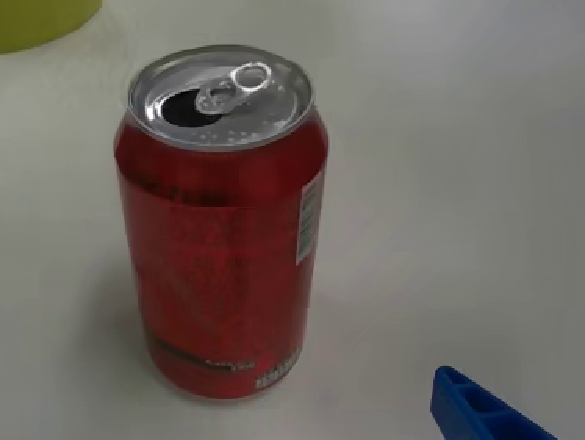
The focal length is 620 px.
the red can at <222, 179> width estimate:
62 millimeters
